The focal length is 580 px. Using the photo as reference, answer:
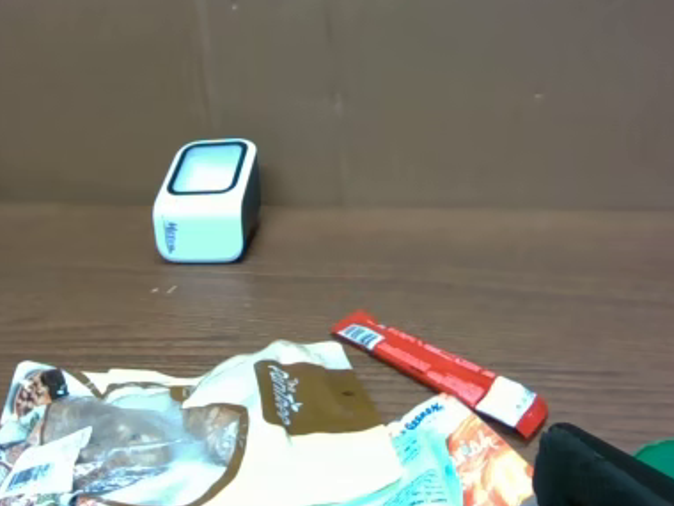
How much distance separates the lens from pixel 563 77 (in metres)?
0.56

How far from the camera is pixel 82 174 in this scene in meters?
0.74

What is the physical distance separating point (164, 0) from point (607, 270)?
1.693 ft

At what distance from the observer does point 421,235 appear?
585 millimetres

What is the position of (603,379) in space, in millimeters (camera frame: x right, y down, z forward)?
(164, 78, 384)

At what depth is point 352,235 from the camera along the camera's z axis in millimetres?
595

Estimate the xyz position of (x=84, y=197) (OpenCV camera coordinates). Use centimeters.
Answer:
(-35.2, -7.6, 76.2)

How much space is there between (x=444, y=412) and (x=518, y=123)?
361 mm

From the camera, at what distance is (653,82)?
54.7 centimetres

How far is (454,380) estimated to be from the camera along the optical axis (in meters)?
0.37

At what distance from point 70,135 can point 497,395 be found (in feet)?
2.05

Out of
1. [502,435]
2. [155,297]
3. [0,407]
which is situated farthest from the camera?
[155,297]

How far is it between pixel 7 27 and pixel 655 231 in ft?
2.48

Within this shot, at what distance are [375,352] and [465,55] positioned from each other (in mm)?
321

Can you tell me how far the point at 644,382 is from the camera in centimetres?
37.9

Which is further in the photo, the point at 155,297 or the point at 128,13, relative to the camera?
the point at 128,13

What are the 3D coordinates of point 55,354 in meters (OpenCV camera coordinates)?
(-0.225, 0.081, 0.438)

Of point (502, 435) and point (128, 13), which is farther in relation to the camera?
point (128, 13)

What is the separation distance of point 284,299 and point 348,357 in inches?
3.94

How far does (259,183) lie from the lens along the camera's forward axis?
0.63 meters

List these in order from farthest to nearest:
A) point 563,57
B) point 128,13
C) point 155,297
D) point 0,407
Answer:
point 128,13
point 563,57
point 155,297
point 0,407

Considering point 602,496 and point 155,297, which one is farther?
point 155,297

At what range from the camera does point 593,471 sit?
0.08 m
